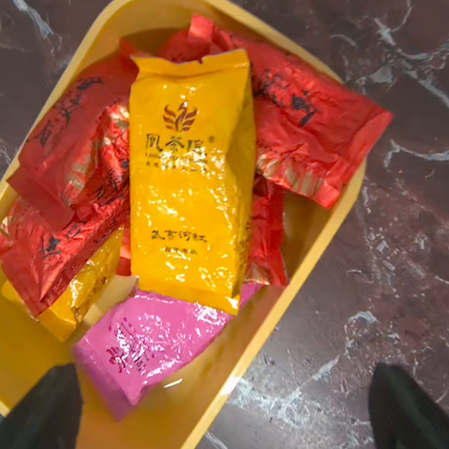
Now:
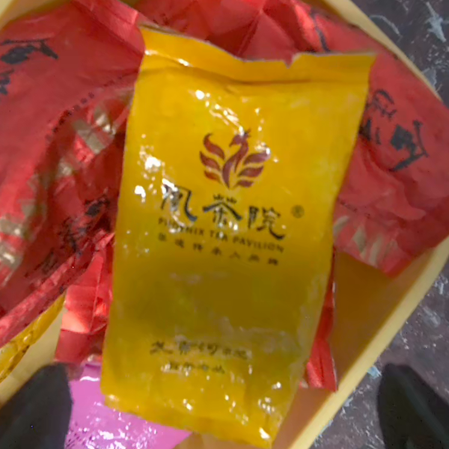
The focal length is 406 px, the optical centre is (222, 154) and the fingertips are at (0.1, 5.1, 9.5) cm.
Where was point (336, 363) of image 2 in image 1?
[287, 266]
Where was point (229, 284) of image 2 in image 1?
[186, 188]
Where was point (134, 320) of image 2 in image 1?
[140, 217]
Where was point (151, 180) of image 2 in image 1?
[141, 134]
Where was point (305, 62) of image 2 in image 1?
[209, 60]
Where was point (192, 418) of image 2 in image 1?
[186, 289]
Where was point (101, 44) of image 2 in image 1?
[127, 74]
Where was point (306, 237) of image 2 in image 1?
[217, 153]
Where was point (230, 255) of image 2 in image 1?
[182, 169]
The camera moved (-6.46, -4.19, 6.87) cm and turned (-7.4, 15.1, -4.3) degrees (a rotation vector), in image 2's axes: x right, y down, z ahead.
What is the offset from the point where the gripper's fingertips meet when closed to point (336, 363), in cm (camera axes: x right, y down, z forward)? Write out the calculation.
In image 1: (287, 266)
Lens distortion: small
With the camera's turn undone = (287, 266) rotated by (7.4, -15.1, 4.3) degrees = (173, 211)
Parallax in x = 173 - 336 = -163 px
Pixels from centre = 173 - 222 = -49 px
Depth = (focal length · move right - pixels from centre · move ahead) / parallax = (406 · (-6.46) - (-49) · 6.87) / (-163) = (-2622.76 - (-336.63)) / (-163) = -2286.13 / (-163) = 14.0 cm
Right of the camera ≈ 4.0 cm
Down from the camera ≈ 6.7 cm
From the fingertips = (right, down, depth) - fingertips = (4.0, 6.7, 14.0) - (0.1, 5.1, 9.5) = (3.9, 1.6, 4.5) cm
Would closing now pinch that exact spot? no
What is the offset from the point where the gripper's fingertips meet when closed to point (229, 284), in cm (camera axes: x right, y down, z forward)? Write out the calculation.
In image 1: (186, 188)
Lens distortion: small
With the camera's turn undone = (186, 188) rotated by (7.4, -15.1, 4.3) degrees = (72, 129)
Parallax in x = 72 - 229 = -157 px
Pixels from centre = 72 - 222 = -150 px
Depth = (focal length · move right - pixels from centre · move ahead) / parallax = (406 · (-6.46) - (-150) · 6.87) / (-157) = (-2622.76 - (-1030.5)) / (-157) = -1592.26 / (-157) = 10.1 cm
Right of the camera ≈ 0.2 cm
Down from the camera ≈ 3.0 cm
From the fingertips = (right, down, depth) - fingertips = (0.2, 3.0, 10.1) - (0.1, 5.1, 9.5) = (0.1, -2.1, 0.6) cm
Would closing now pinch that exact spot? maybe
